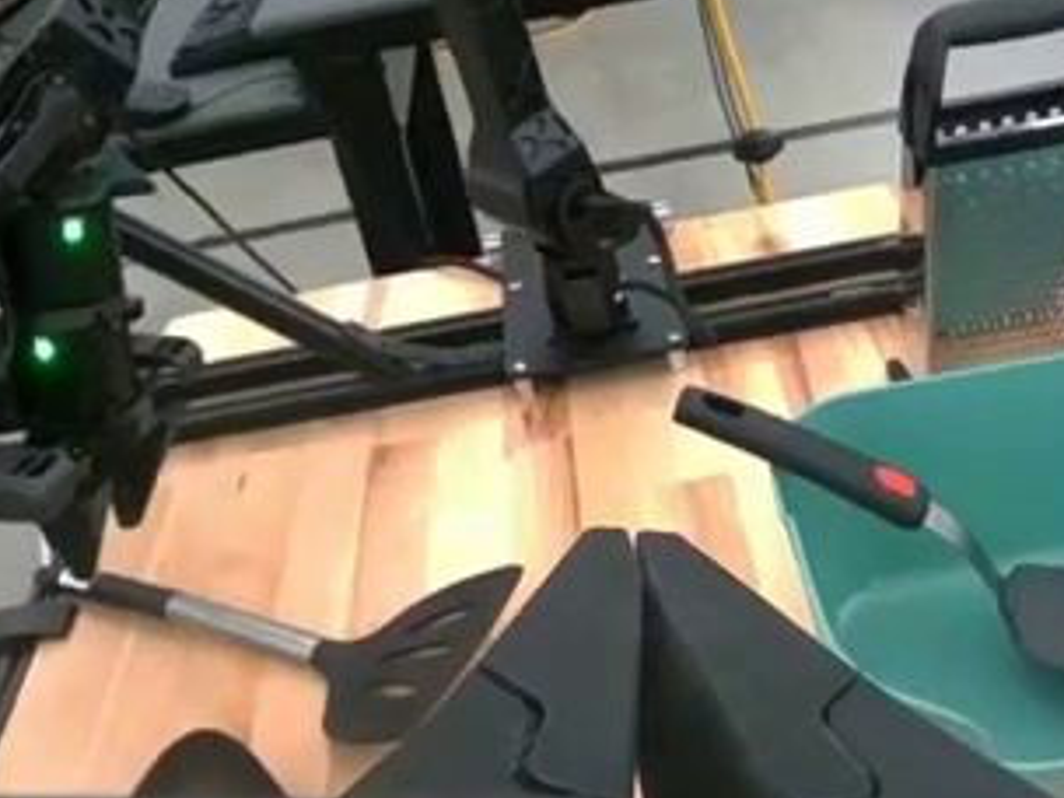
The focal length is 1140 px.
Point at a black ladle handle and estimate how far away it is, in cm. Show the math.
Pixel: (715, 414)
Edge pixels: (684, 396), (928, 511)
Size in pixels = √((928 - 684)² + (511 - 396)²) = 270 px
True size ≈ 11.7 cm
Distance from the camera = focal length × true size / size in pixels = 1140 × 11.7 / 270 = 49.4 cm
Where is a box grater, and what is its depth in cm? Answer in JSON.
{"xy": [1020, 152], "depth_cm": 58.7}
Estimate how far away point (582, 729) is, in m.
0.07
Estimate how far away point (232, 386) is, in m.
0.85
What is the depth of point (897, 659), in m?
0.55
